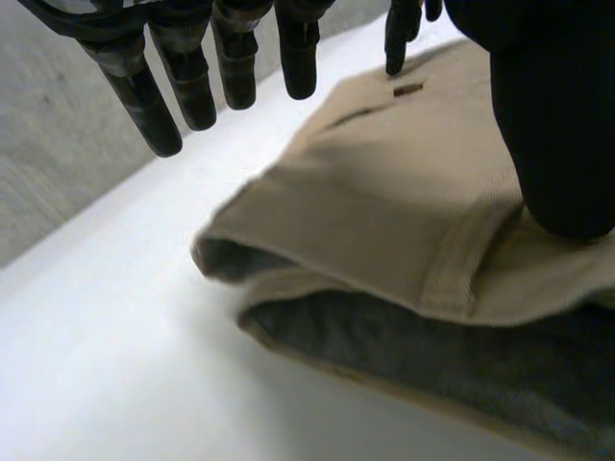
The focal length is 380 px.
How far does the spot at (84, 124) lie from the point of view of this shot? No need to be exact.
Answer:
Maybe 57 cm.
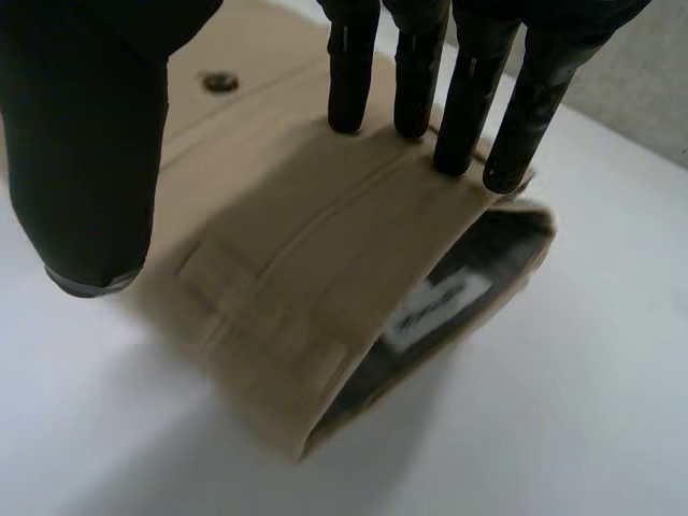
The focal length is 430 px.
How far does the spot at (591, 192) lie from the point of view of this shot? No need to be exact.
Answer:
Maybe 37 cm.
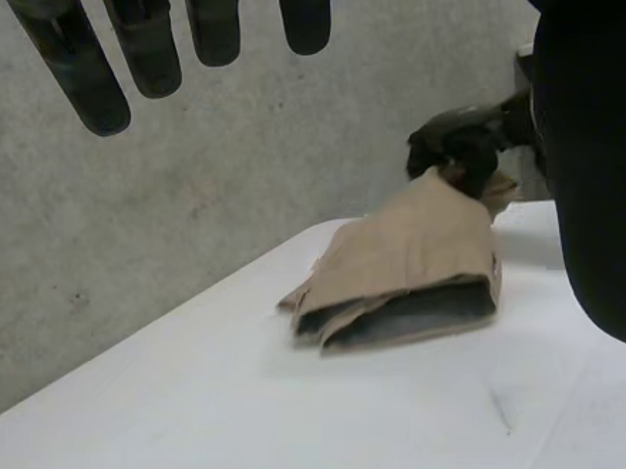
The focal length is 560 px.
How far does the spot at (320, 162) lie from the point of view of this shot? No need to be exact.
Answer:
Maybe 100 cm.
